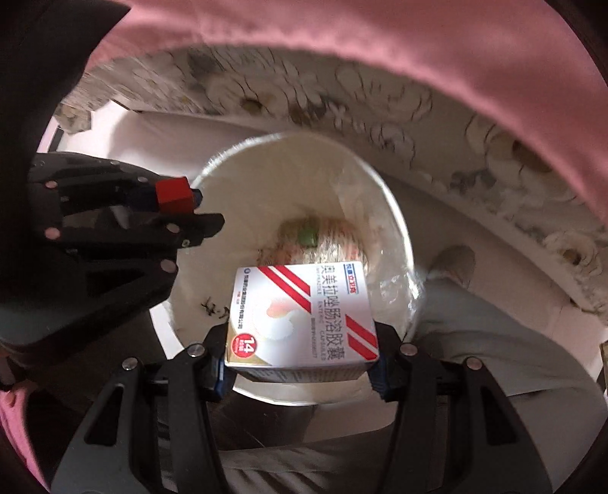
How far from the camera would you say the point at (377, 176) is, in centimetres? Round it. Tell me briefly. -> The depth of the point at (377, 176) is 17 centimetres.
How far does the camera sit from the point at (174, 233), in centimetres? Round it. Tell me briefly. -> Seen from the camera, the point at (174, 233) lies at a depth of 10 centimetres.
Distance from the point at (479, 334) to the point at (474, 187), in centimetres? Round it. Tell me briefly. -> Going straight from the point at (474, 187) to the point at (479, 334) covers 14 centimetres.
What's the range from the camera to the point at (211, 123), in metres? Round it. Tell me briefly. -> From where the picture was taken, the point at (211, 123) is about 0.55 metres away.
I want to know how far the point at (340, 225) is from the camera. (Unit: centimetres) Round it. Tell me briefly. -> The z-distance from the camera to the point at (340, 225) is 44 centimetres.
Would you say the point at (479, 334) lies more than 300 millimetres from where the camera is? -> no
